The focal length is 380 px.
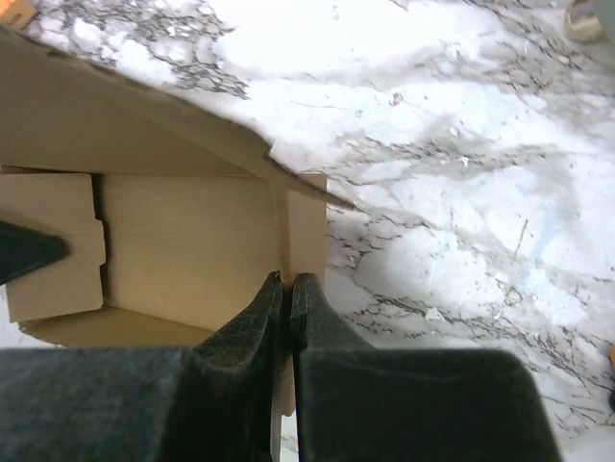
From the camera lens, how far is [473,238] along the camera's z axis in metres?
0.216

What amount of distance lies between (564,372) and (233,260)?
18.1 cm

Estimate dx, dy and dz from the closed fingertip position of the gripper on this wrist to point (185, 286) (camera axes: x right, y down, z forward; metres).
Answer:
(-0.058, 0.010, 0.050)

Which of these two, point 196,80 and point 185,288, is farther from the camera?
point 196,80

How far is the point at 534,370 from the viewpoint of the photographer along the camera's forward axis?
0.652ft

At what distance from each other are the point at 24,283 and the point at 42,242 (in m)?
0.027

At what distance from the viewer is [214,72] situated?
0.276 metres

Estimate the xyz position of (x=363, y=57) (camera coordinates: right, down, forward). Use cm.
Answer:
(3.6, -11.5, 24.7)

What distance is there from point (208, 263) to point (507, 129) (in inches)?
7.28

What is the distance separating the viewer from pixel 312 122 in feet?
0.821

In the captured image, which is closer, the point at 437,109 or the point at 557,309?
the point at 557,309

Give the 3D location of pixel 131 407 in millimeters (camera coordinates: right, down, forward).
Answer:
(-15, 14, 31)

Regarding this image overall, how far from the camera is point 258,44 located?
0.883ft

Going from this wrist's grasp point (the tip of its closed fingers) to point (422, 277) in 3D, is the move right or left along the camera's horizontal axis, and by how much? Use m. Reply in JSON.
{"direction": "right", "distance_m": 0.072}

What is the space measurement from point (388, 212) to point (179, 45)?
0.205 meters

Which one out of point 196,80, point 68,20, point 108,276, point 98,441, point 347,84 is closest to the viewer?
point 98,441

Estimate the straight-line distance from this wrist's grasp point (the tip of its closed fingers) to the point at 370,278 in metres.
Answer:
0.090

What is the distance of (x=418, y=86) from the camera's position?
23.5 centimetres

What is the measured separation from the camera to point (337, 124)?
0.246m

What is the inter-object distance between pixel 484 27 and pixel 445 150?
81mm

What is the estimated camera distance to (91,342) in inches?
7.67

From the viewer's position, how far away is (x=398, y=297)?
0.222m

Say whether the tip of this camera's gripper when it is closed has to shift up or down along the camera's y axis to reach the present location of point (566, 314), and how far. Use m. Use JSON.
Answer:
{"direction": "down", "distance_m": 0.025}

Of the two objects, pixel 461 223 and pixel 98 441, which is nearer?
pixel 98 441

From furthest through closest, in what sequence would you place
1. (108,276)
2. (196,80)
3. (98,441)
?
1. (196,80)
2. (108,276)
3. (98,441)

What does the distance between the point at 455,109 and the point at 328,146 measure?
81 mm

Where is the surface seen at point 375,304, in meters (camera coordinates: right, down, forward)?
(0.039, 0.043, 0.225)
